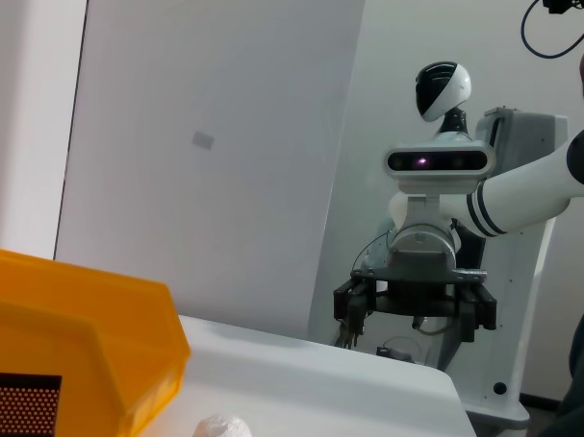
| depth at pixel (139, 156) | 33.8 in |
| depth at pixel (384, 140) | 101.1 in |
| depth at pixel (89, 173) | 34.0 in |
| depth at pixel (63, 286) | 21.7 in |
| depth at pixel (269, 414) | 23.2 in |
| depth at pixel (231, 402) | 23.6 in |
